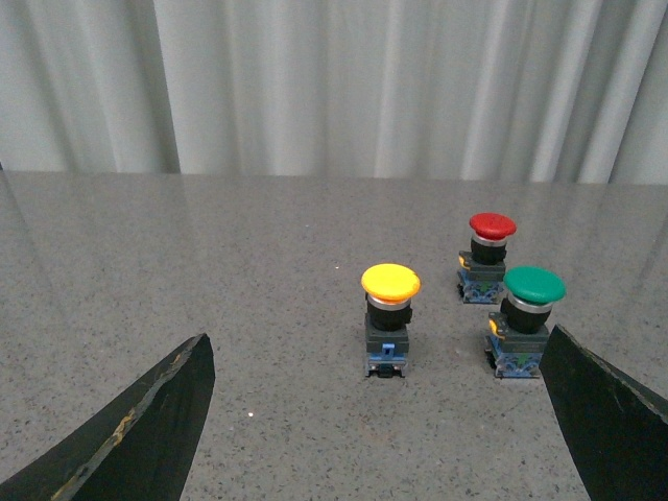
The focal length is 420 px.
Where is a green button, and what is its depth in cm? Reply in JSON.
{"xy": [532, 284], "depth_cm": 26.7}
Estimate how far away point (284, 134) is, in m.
0.64
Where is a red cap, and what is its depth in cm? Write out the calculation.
Pixel: (493, 227)
Edge pixels: (471, 226), (516, 226)
Span in pixels = 516 - 471 = 45 px
Real span ≈ 3.6 cm
Distance = focal length * real span / span in pixels = 420 * 3.6 / 45 = 33.6 cm
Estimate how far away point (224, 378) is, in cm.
29.4
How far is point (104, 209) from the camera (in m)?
0.56
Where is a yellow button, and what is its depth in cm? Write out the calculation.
Pixel: (390, 282)
Edge pixels: (361, 282), (420, 282)
Span in pixels = 420 - 361 = 59 px
Real span ≈ 3.8 cm
Distance = focal length * real span / span in pixels = 420 * 3.8 / 59 = 27.1 cm
